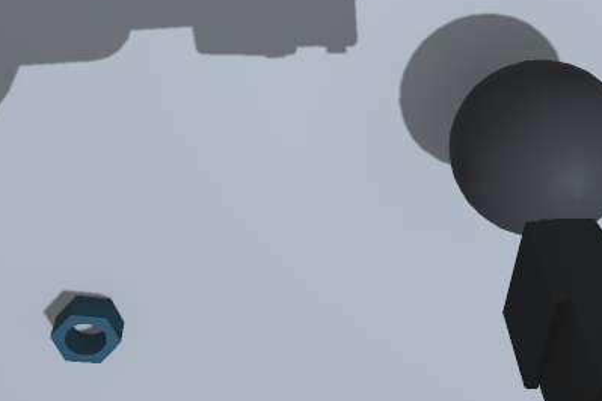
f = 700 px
- Would the hand remain short of the nut at pixel (82, 341) following a 12 cm forward move along its axis?
- No.
- Where along the depth axis is the ball at pixel (540, 145), counting from the camera? (Unit: centimeters)
- 14.8 cm.
- Tell me the sideways distance I'd have to cover to line up with the nut at pixel (82, 341). (Unit: centimeters)
- 4.7 cm left.
